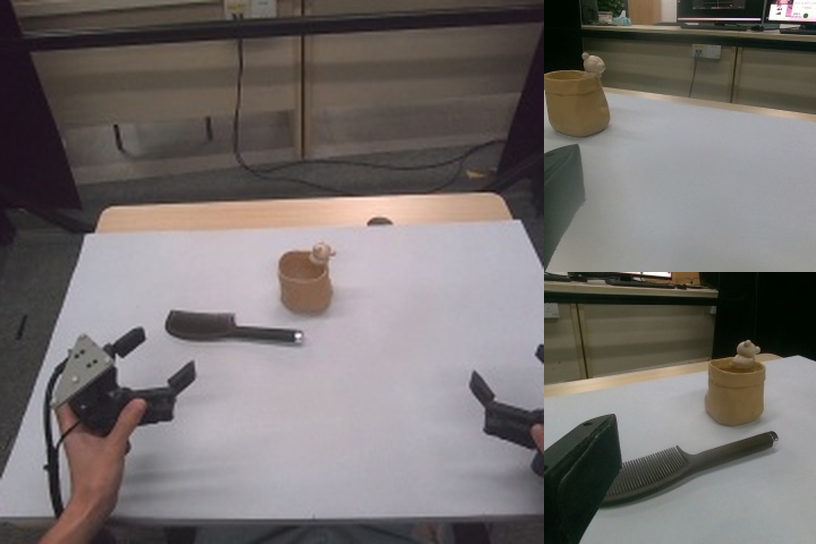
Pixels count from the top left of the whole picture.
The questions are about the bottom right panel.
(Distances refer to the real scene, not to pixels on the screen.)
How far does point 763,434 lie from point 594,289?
3.466 feet

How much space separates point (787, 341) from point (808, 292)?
21.0 centimetres

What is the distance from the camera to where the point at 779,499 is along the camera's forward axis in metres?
0.227

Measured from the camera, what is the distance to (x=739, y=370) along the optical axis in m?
0.349

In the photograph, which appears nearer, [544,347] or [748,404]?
[748,404]

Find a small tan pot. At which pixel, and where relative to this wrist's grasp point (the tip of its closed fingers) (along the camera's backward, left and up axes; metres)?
(735, 391), offset (-0.194, -0.048, 0.028)

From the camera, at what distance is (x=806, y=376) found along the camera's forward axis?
0.518 metres

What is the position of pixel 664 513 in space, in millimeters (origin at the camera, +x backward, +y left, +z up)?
(-213, 13, -91)

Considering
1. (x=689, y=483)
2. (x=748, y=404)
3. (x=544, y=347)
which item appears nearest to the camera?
(x=689, y=483)

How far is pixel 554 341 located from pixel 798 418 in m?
1.334

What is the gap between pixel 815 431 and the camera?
0.332 m

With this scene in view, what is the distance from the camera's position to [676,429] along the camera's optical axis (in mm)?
324

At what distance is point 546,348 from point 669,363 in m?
0.774

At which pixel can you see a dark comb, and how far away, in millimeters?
(695, 461), 252 millimeters

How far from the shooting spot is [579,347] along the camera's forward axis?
1.427m

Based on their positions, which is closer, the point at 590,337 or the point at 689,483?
the point at 689,483

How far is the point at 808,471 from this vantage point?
0.858 feet

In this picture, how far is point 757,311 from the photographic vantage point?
3.937ft

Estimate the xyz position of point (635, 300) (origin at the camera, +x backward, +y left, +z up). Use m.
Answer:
(-1.206, 0.210, 0.513)
